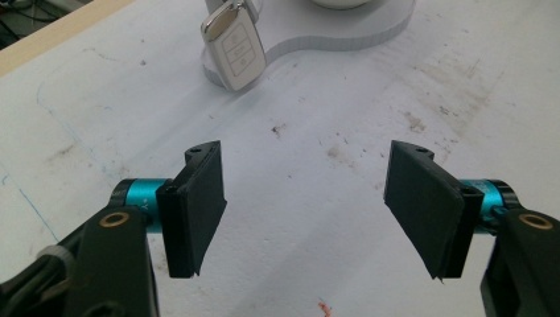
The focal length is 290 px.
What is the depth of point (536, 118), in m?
0.235
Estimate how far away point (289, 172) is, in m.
0.218
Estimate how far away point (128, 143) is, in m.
0.235
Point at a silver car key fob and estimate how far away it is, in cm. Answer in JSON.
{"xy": [230, 36], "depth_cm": 22.0}
